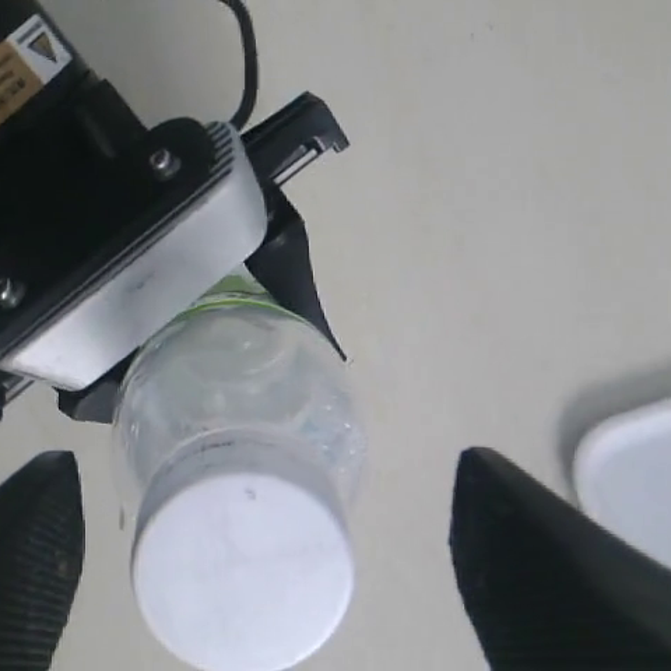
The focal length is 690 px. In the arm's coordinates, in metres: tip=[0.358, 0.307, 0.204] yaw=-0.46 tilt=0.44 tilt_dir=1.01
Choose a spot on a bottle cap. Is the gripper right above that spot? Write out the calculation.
Bottle cap: at (243, 566)
Spot straight below the gripper: (270, 503)
Offset right in the image ~ -0.005 m
Offset up in the image ~ -0.009 m
Image right, in the arm's axes = (cos(yaw), sin(yaw)) = (cos(-0.46), sin(-0.46)) = (0.896, -0.444)
Image up, in the arm's axes = (-sin(yaw), cos(yaw)) = (0.444, 0.896)
Move = offset right * image right + offset up * image up = -0.005 * (0.896, -0.444) + (-0.009) * (0.444, 0.896) = (-0.008, -0.006) m
Target = tip + move = (0.358, 0.307) + (-0.008, -0.006) = (0.350, 0.301) m
Distance to move = sqrt((-0.008)**2 + (-0.006)**2) = 0.010 m
Lined up (within 0.02 m)? 0.010 < 0.02, so yes
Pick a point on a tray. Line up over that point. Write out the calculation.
Tray: at (656, 463)
Spot straight below the gripper: (270, 503)
Offset right in the image ~ 0.223 m
Offset up in the image ~ -0.022 m (measured in the arm's xy plane; from this camera angle, the point appears above the landing spot)
Image right, in the arm's axes = (cos(yaw), sin(yaw)) = (cos(-0.46), sin(-0.46)) = (0.896, -0.444)
Image up, in the arm's axes = (-sin(yaw), cos(yaw)) = (0.444, 0.896)
Move = offset right * image right + offset up * image up = 0.223 * (0.896, -0.444) + (-0.022) * (0.444, 0.896) = (0.190, -0.119) m
Target = tip + move = (0.358, 0.307) + (0.190, -0.119) = (0.548, 0.188) m
Distance to move = sqrt(0.190**2 + (-0.119)**2) = 0.224 m
Already lined up (within 0.02 m)? 0.224 >= 0.02, so no
